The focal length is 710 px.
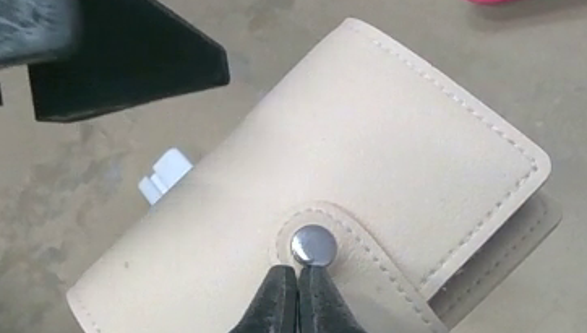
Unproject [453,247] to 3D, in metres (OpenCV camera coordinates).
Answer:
(0.034, 0.018, 0.151)

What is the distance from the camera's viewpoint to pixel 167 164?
447 mm

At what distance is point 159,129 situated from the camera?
505 millimetres

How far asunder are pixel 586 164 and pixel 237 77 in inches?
9.38

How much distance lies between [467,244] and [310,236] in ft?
0.11

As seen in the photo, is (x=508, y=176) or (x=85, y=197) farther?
(x=85, y=197)

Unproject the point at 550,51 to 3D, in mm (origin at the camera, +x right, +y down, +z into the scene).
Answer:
(138, -61, 378)

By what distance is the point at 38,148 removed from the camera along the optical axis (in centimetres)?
56.6

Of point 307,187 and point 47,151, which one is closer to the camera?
point 307,187

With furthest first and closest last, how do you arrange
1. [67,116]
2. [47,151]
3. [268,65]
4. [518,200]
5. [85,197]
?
[47,151] > [85,197] > [268,65] > [67,116] > [518,200]

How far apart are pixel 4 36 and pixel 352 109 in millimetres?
79

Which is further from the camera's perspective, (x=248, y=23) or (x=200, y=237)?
(x=248, y=23)

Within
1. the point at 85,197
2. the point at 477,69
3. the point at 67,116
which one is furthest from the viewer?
the point at 85,197

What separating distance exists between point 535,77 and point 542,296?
0.391 feet

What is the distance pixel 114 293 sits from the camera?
0.548ft

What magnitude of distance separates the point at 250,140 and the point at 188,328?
0.160 feet

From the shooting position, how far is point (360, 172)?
161 millimetres

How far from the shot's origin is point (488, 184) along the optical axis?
15.5cm

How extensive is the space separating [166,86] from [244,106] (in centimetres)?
24.1

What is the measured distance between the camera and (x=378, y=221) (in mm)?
156

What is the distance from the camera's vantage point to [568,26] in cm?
37.9

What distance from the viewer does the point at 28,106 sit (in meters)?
0.60

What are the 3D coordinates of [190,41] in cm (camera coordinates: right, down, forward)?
(-3.3, -4.0, 22.9)
